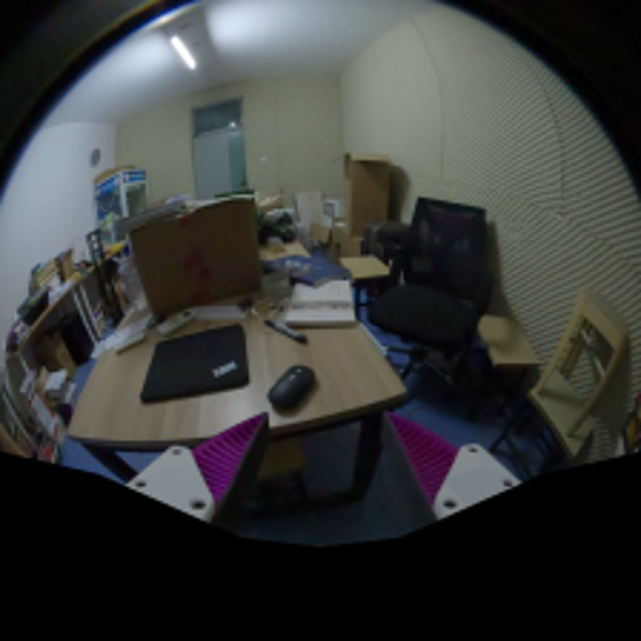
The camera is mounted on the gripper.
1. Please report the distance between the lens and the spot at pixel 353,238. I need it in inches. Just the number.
90.6
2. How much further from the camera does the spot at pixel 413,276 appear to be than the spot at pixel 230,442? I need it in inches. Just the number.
51.5
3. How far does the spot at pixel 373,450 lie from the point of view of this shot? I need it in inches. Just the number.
22.6
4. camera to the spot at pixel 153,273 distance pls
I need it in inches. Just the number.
25.4
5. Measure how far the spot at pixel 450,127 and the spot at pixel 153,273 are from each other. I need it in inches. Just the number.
74.7
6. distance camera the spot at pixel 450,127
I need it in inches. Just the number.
44.3
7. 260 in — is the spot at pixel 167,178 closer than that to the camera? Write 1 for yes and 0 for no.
1
